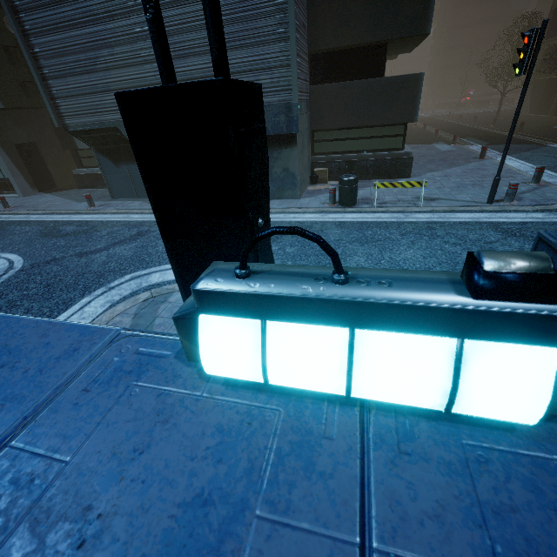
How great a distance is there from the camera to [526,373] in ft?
2.46

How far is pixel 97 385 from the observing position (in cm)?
114

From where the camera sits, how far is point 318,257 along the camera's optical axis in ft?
20.5

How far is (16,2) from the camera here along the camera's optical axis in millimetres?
8766

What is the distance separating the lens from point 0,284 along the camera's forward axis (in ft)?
21.2

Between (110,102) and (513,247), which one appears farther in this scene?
(110,102)

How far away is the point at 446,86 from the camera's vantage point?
57.1 metres

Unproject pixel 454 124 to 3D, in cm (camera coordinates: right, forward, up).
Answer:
(1832, 2895, 1606)

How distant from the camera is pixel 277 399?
1.02m

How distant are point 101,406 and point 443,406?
119cm

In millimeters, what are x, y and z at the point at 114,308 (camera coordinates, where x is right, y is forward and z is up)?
(-3037, 5156, -556)

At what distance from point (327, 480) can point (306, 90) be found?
39.6 feet

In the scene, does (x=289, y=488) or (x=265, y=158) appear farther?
(x=265, y=158)

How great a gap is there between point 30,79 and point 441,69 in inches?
2824

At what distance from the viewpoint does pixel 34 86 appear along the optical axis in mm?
13547

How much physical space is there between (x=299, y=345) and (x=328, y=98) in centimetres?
1214

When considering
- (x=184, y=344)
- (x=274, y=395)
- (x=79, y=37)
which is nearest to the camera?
(x=274, y=395)

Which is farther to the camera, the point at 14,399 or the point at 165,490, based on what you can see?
the point at 14,399

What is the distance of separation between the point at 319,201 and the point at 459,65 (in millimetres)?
69186

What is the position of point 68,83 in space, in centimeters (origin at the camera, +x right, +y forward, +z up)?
(-732, 970, 681)

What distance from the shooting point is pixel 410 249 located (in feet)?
20.3

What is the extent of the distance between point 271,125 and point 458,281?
30.9 feet

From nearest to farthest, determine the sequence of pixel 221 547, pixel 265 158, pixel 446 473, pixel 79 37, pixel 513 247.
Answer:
pixel 221 547 → pixel 446 473 → pixel 265 158 → pixel 513 247 → pixel 79 37
